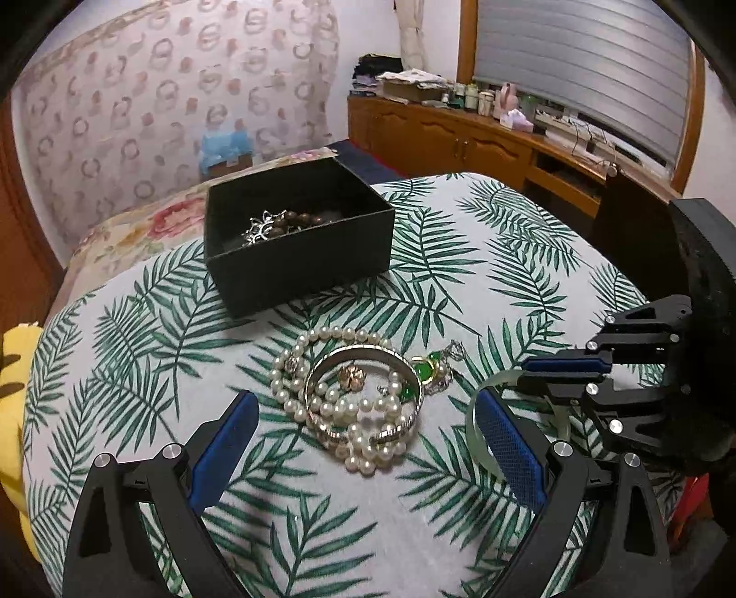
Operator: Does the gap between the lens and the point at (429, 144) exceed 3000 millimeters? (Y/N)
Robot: N
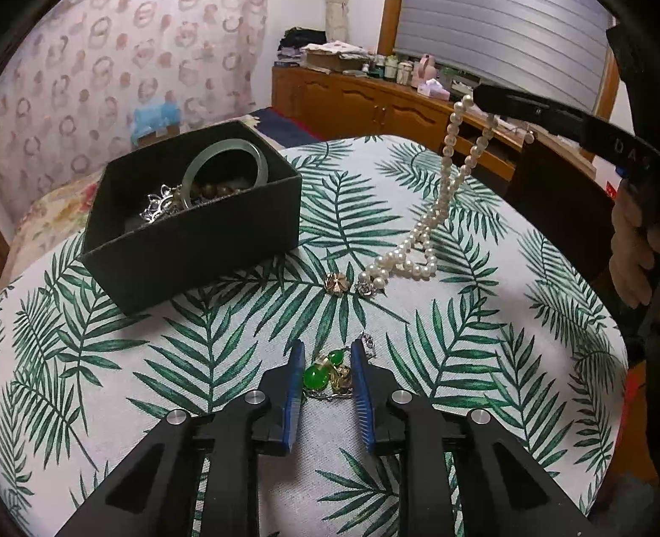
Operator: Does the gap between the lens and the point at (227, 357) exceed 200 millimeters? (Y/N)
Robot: N
